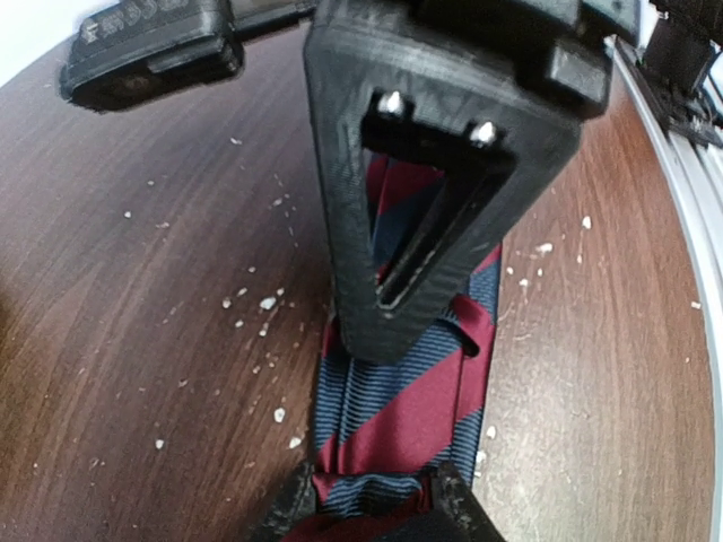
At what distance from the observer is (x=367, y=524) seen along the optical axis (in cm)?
8.1

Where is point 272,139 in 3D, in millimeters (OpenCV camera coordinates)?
(-50, -73, 182)

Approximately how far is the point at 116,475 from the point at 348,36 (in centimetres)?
14.0

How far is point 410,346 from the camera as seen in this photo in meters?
0.100

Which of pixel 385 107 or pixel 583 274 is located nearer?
pixel 385 107

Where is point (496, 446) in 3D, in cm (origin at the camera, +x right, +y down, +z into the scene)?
(3.9, 5.0, 10.5)

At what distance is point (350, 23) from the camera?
6.5 cm

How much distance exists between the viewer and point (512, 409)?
0.367 feet

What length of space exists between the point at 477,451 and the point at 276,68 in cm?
25.4

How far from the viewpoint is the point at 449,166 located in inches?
3.77

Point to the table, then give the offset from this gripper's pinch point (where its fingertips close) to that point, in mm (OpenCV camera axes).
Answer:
(136, 305), offset (-92, -44, 35)

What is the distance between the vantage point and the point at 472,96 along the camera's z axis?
0.072 metres

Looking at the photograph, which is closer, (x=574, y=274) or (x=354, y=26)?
(x=354, y=26)

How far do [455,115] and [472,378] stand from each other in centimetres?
7.7

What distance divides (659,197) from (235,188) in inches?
9.04

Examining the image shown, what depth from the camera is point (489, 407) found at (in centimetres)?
11.2

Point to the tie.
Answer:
(389, 420)

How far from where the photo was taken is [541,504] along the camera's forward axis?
0.095 metres

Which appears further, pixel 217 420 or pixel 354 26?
pixel 217 420
